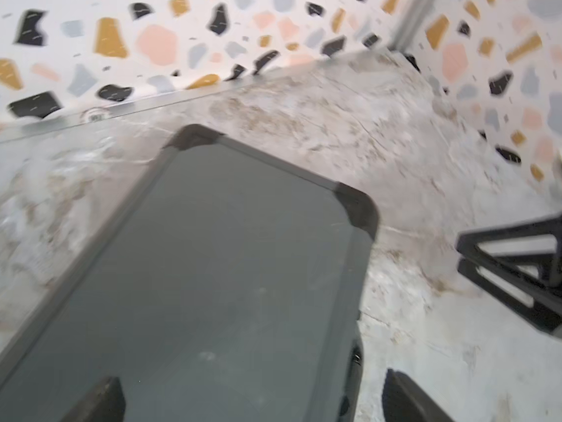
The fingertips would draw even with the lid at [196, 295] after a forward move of 5 inches.
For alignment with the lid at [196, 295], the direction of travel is left.
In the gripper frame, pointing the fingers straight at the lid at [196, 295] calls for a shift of 2 inches to the left and 3 inches down.
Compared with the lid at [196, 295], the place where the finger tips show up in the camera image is lower.
